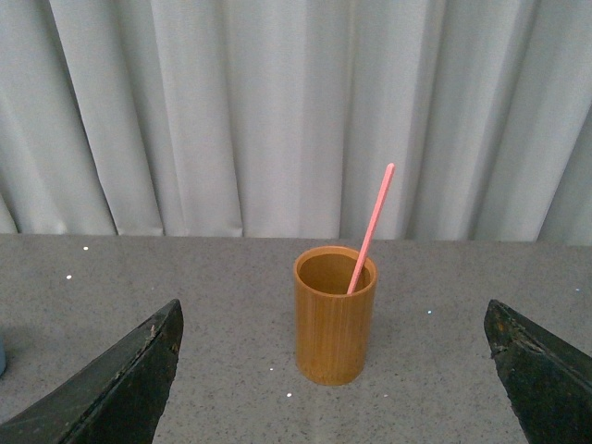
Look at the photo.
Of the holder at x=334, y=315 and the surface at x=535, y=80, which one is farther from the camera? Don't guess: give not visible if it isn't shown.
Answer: The surface at x=535, y=80.
